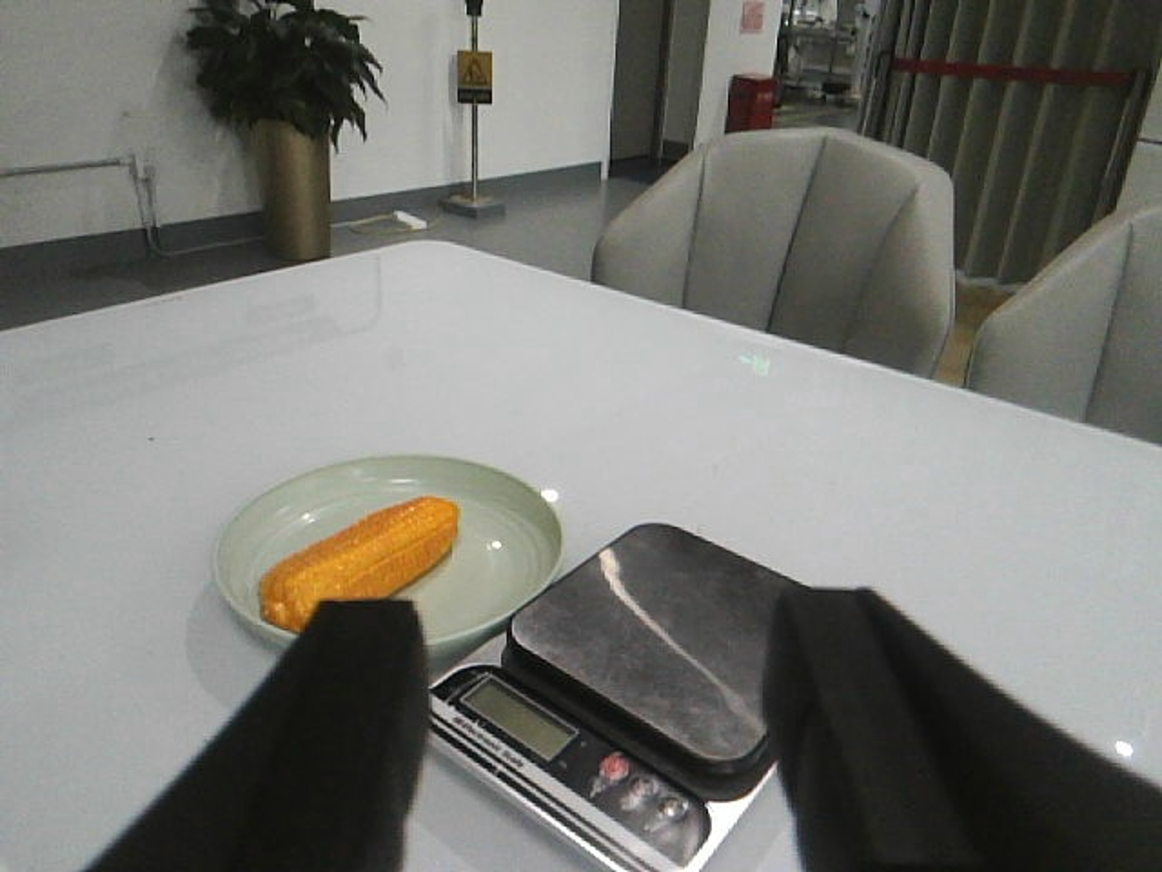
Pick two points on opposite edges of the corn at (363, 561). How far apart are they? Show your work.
Actual size: about 12.6 cm
Edge pixels: (262, 614), (457, 514)
Size in the image = sqrt((457 - 262)^2 + (614 - 514)^2) = 219 px
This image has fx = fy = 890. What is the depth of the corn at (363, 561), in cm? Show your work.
Depth = focal length * actual size / size in the image = 890 * 12.6 / 219 = 51.2 cm
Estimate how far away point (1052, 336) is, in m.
1.005
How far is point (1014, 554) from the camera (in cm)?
59.7
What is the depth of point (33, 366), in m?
0.771
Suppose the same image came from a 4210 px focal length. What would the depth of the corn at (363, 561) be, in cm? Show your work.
Depth = focal length * actual size / size in the image = 4210 * 12.6 / 219 = 242.2 cm
